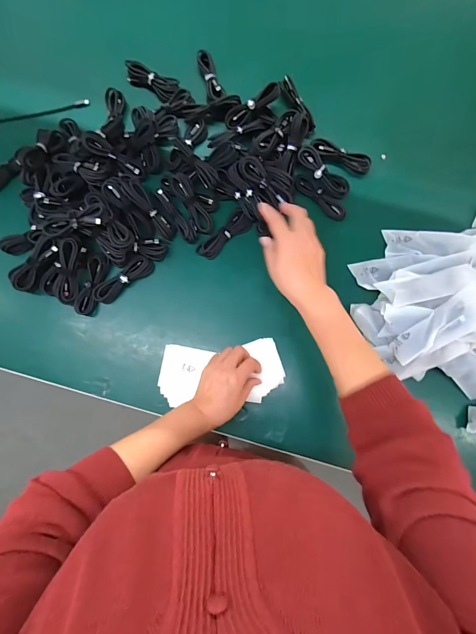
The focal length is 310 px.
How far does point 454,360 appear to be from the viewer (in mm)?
500

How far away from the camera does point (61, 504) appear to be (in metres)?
0.294

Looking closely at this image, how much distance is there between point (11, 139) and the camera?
23.61 inches

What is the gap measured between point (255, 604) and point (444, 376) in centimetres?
47.8

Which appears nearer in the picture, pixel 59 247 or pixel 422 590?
pixel 422 590

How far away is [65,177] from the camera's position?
22.03 inches

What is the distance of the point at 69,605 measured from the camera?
0.171m

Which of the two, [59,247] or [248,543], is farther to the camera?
[59,247]

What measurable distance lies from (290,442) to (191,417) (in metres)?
0.180

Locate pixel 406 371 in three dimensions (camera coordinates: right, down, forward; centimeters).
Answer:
(25.9, 8.3, 48.2)

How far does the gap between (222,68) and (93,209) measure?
607 mm

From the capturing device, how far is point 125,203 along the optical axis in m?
0.540

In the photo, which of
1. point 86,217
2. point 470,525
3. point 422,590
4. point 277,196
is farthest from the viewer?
point 277,196

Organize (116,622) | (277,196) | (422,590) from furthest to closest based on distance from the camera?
(277,196), (422,590), (116,622)

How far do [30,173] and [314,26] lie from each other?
2.454 feet

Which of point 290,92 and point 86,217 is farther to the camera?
point 290,92

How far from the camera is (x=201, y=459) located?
394mm

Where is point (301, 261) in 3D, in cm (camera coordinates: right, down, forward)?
(8.5, -7.3, 41.7)

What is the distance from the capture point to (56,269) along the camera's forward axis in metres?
0.543

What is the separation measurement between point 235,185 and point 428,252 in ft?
1.150

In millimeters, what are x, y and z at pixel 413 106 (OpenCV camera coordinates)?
(422, -505, 755)

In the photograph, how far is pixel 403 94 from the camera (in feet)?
2.490

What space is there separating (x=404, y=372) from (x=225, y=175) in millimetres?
440
